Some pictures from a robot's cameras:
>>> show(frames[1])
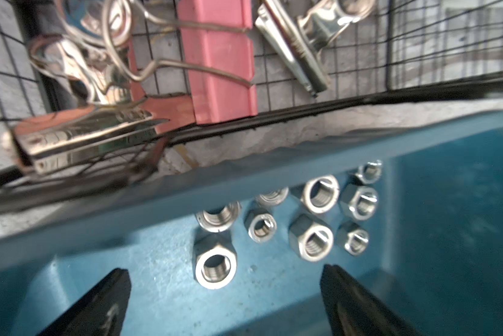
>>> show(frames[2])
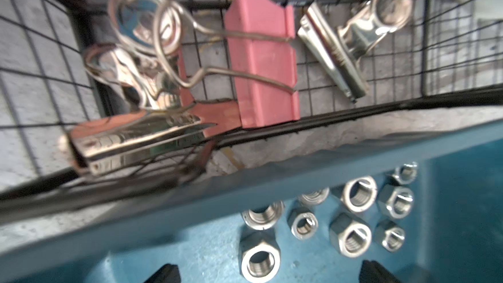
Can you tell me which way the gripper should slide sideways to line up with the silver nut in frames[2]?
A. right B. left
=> A
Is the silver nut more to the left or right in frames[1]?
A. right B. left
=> A
